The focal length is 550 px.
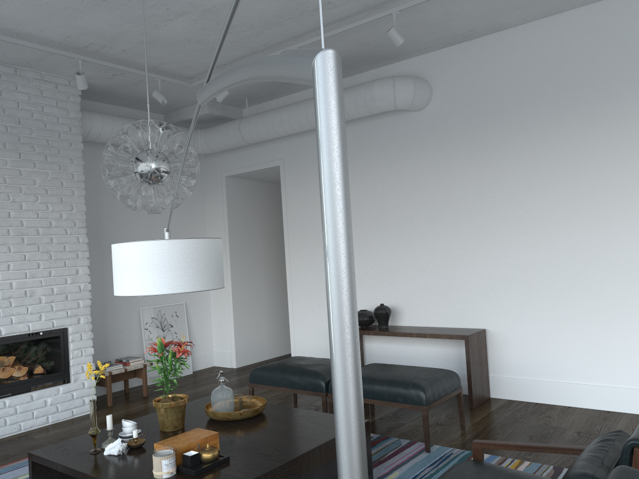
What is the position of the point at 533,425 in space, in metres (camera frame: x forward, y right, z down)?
(4.12, 1.59, 1.39)

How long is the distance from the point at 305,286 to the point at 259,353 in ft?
5.21

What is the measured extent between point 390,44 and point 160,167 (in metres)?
2.84

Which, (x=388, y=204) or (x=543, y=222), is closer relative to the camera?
(x=543, y=222)

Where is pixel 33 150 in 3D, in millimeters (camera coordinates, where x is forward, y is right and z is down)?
(4995, -2582, -803)

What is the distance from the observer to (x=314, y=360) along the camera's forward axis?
4705 mm

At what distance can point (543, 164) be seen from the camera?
4643mm

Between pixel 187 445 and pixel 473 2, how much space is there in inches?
145

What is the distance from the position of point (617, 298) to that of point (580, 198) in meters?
0.84

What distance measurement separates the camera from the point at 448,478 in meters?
2.52

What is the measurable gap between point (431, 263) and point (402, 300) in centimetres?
49

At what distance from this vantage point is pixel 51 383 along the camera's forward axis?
16.6ft

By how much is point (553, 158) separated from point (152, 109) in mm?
4502

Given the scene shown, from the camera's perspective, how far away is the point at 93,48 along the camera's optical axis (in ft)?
15.3

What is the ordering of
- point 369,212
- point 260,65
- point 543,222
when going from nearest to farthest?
point 260,65 → point 543,222 → point 369,212

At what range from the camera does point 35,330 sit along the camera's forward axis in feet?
16.1

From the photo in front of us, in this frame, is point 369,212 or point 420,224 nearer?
point 420,224

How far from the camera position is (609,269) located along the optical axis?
4.35 meters

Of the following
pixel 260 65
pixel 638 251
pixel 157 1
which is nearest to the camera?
pixel 260 65

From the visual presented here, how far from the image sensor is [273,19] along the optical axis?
430cm

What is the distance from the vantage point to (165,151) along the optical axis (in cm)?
305

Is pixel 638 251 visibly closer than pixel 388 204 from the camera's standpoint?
Yes

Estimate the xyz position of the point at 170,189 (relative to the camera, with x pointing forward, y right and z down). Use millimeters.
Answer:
(3490, -943, -313)
